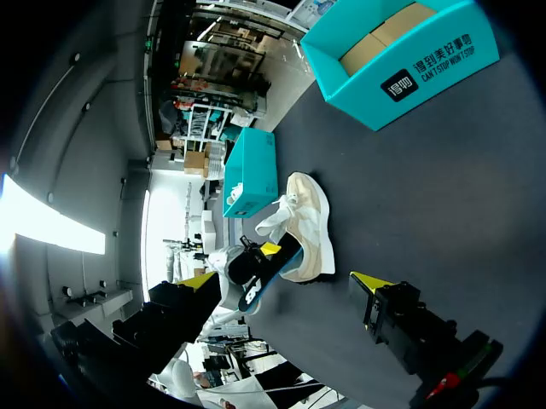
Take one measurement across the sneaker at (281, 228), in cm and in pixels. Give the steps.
Physical span ≈ 16.5 cm
Opposite edges: (256, 231), (326, 224)
Apparent span = √((326 - 256)² + (231 - 224)²) = 70 px
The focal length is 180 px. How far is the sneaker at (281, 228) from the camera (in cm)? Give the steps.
Depth = focal length × physical span / apparent span = 180 × 16.5 / 70 = 42.4 cm
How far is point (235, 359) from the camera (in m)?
1.405
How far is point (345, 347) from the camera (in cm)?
32.0
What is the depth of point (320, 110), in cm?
47.0
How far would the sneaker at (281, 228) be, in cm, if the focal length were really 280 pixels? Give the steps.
Depth = focal length × physical span / apparent span = 280 × 16.5 / 70 = 66.0 cm
